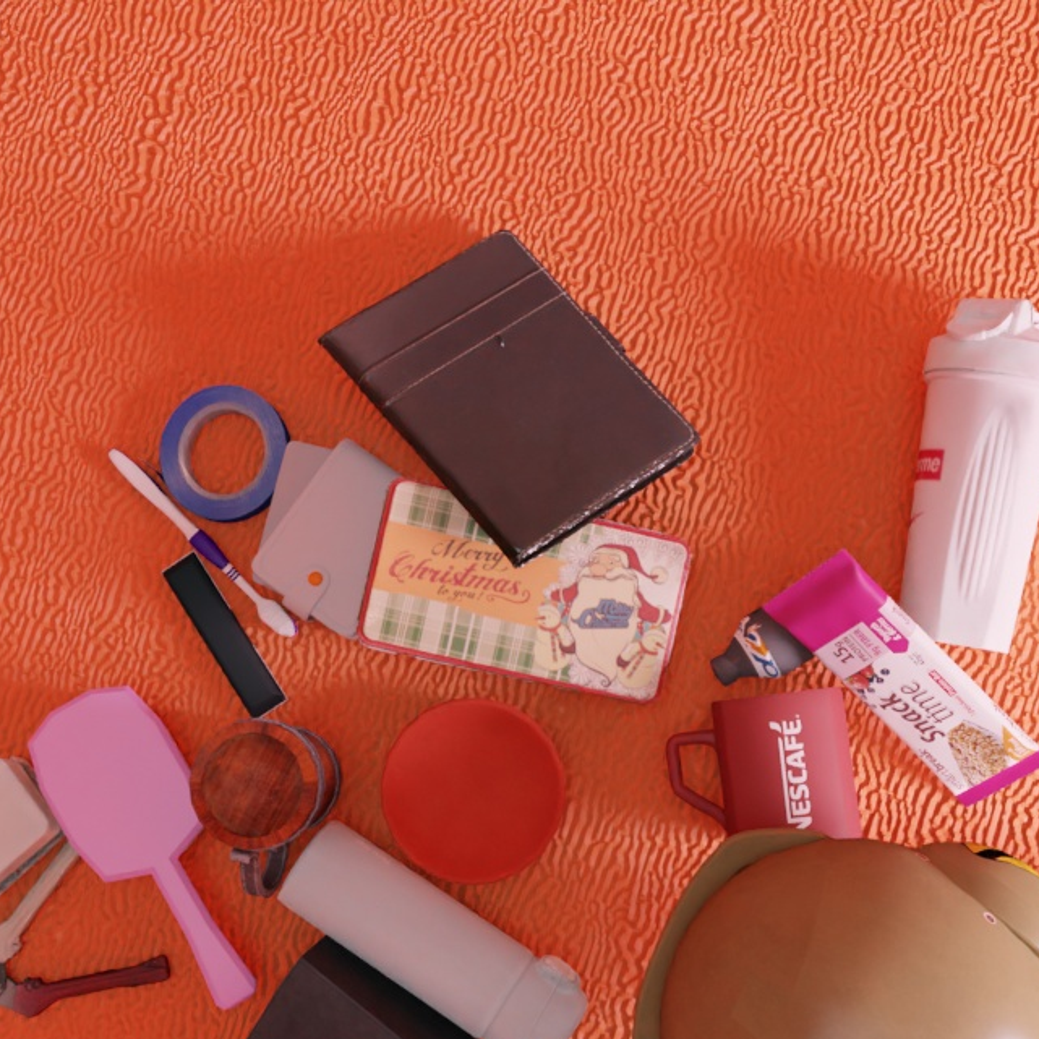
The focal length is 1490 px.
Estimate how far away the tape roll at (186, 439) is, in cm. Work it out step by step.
Edges: (224, 384), (224, 522)
Real span parallel to the image plane ≈ 9.6 cm
Apparent span = 522 - 384 = 138 px
Depth = focal length * real span / apparent span = 1490 * 9.6 / 138 = 103.7 cm
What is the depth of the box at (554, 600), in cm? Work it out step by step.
Edges: (373, 556), (679, 622)
Real span parallel to the image plane ≈ 20.5 cm
Apparent span = sqrt((679 - 373)^2 + (622 - 556)^2) = 313 px
Depth = focal length * real span / apparent span = 1490 * 20.5 / 313 = 97.6 cm
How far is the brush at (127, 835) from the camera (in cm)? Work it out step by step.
Edges: (68, 701), (238, 1005)
Real span parallel to the image plane ≈ 23.2 cm
Apparent span = sqrt((238 - 68)^2 + (1005 - 701)^2) = 348 px
Depth = focal length * real span / apparent span = 1490 * 23.2 / 348 = 99.3 cm
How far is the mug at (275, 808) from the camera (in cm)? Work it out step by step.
Edges: (333, 750), (242, 886)
Real span parallel to the image plane ≈ 10.6 cm
Apparent span = sqrt((333 - 242)^2 + (886 - 750)^2) = 164 px
Depth = focal length * real span / apparent span = 1490 * 10.6 / 164 = 96.3 cm
